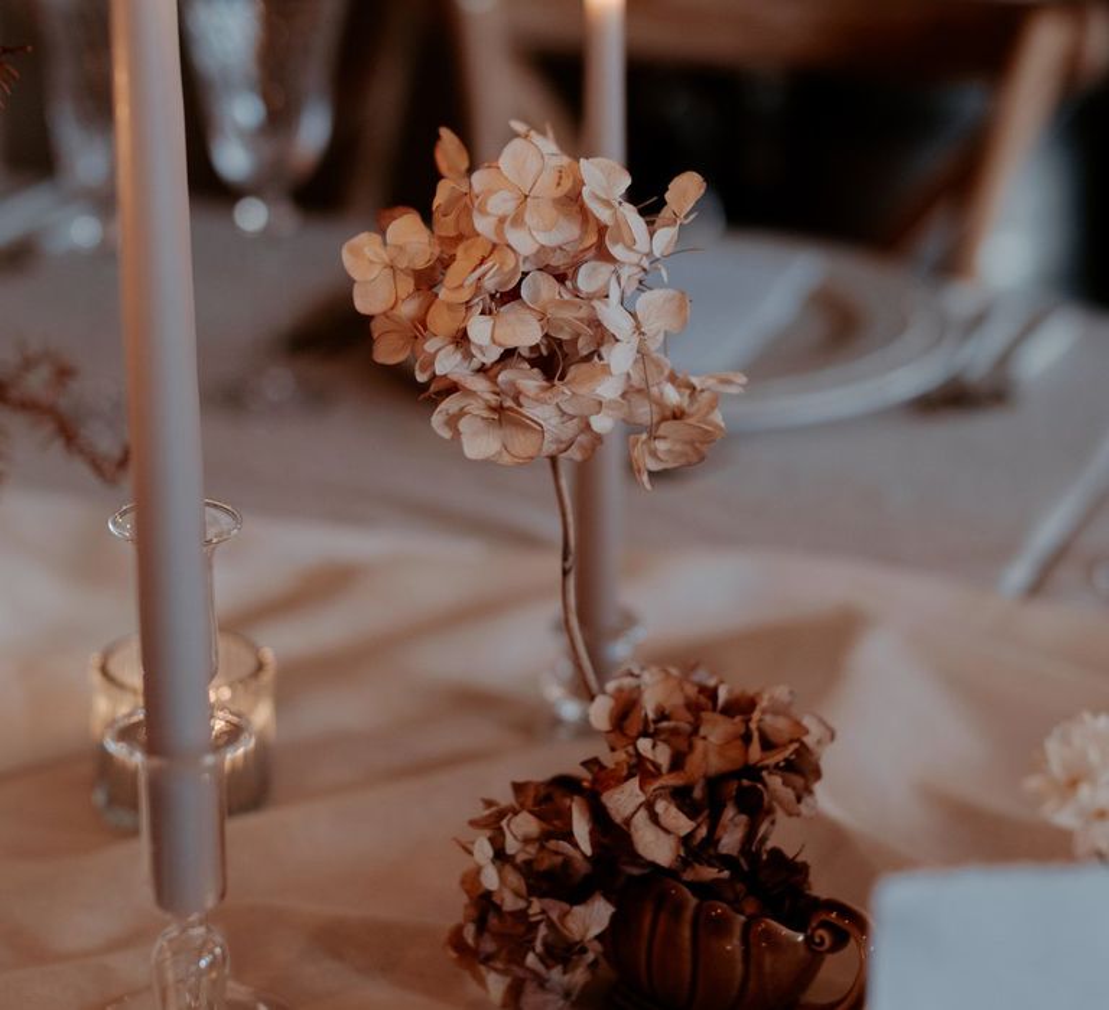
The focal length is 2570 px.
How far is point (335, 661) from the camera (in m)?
1.363
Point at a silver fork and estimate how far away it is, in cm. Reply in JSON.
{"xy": [995, 349], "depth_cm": 176.5}
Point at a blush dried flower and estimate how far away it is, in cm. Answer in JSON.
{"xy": [542, 318], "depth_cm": 98.5}
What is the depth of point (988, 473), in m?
1.589
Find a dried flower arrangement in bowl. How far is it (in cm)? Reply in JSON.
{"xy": [675, 738], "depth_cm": 102.2}
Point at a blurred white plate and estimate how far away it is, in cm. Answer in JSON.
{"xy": [809, 329], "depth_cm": 177.2}
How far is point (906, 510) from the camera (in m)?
1.545
